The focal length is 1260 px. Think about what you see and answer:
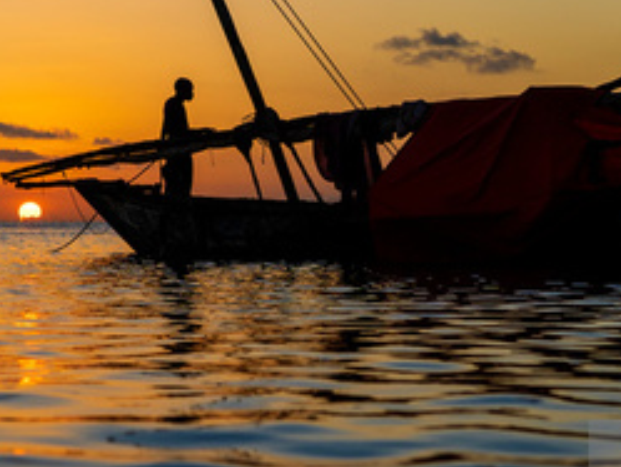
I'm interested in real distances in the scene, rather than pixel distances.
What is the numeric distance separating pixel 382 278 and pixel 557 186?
320 centimetres

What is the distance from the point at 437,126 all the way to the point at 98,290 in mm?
6668

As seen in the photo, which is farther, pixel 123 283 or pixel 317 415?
pixel 123 283

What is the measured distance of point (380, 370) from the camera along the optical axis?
968 cm

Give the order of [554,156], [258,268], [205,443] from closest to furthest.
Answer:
[205,443] < [554,156] < [258,268]

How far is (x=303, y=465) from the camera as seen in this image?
6028 mm

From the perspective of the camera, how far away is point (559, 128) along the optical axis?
21.0 m

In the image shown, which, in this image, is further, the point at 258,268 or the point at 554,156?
the point at 258,268

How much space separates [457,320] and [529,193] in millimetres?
7686

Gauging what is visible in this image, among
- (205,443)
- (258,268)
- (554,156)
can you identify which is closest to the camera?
(205,443)

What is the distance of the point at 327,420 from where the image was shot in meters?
7.35

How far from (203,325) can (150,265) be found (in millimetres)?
15444

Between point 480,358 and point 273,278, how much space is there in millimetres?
11947

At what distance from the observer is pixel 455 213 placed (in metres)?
21.8

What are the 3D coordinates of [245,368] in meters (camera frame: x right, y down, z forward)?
(-0.51, 1.03, 9.83)

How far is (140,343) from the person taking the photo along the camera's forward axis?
11.8 metres

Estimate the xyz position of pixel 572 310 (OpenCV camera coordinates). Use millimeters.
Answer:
(3005, 873, 15035)

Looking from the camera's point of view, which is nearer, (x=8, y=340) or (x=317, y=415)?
(x=317, y=415)

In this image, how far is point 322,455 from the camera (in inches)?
248

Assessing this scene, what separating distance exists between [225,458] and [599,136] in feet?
53.0

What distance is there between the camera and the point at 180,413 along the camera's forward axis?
7.56m

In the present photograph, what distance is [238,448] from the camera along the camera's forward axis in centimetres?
645

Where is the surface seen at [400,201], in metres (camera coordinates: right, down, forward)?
(1.57, -0.59, 22.52)
